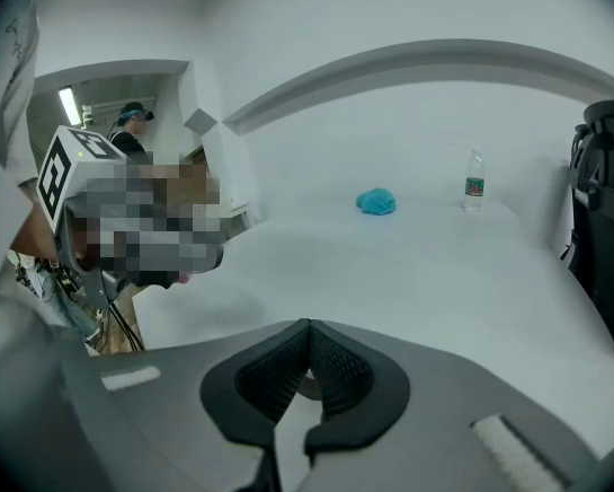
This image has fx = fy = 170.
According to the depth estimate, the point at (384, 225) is 0.493 meters from the camera.
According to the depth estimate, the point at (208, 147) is 1.350 meters from the camera.
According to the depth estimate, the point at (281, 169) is 1.235 meters from the camera.
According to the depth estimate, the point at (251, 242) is 0.555 meters from the camera.
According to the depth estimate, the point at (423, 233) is 0.409 meters from the camera.
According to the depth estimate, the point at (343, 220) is 0.586 meters from the camera.
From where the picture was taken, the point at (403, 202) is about 0.657 meters away.
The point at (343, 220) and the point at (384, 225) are 0.148 meters apart.
